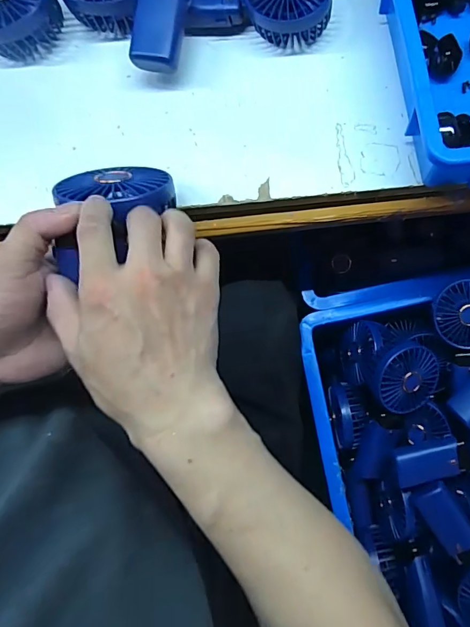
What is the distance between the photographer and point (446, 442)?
472 millimetres

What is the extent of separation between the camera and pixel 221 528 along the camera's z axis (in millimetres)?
262

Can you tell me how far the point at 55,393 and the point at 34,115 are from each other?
0.904ft

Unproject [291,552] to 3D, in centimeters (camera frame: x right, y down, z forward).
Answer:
(4.0, 13.7, 25.8)

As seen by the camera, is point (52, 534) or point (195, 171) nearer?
point (52, 534)

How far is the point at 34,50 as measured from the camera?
1.525 ft

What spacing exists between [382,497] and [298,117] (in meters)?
0.479

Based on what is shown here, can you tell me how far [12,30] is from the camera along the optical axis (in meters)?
0.438

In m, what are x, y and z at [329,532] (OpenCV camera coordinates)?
(0.068, 0.137, 0.276)

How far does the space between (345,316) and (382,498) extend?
9.54 inches

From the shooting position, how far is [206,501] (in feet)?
0.856

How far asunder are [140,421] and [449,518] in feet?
1.307

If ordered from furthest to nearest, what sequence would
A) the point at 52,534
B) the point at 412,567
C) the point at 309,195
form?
the point at 412,567
the point at 309,195
the point at 52,534

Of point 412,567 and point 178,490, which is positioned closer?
point 178,490

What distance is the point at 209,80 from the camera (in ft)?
1.418

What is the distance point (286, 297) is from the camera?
0.513 metres

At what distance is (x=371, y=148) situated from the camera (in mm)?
387

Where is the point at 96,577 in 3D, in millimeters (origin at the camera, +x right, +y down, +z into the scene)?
(-56, 121, 232)

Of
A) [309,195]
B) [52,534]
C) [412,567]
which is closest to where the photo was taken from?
[52,534]

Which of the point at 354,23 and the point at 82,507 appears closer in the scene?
the point at 82,507

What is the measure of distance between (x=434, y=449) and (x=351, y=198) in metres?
0.312

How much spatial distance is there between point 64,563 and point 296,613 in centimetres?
12.4

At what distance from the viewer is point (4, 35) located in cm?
44.0
